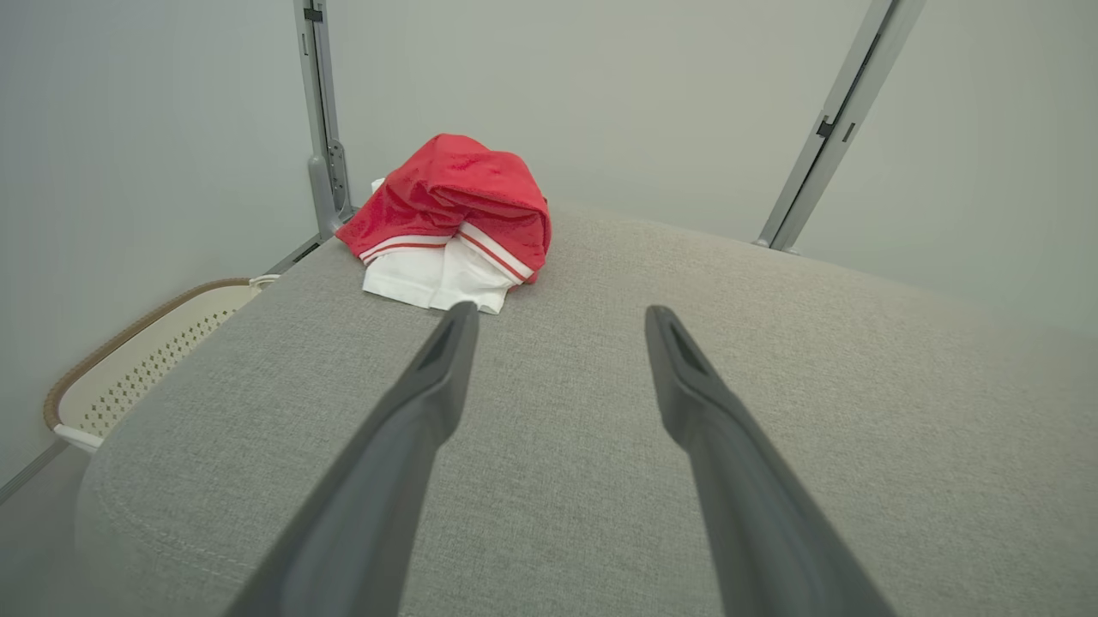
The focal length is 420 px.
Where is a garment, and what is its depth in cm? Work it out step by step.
Pixel: (448, 234)
Opposite edges: (384, 295), (527, 169)
Apparent size = √((527 - 384)² + (295 - 169)²) = 191 px
True size ≈ 15.8 cm
Distance from the camera = focal length × true size / apparent size = 420 × 15.8 / 191 = 34.7 cm
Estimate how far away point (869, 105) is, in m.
0.722
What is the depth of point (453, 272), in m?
0.333
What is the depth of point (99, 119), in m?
0.438
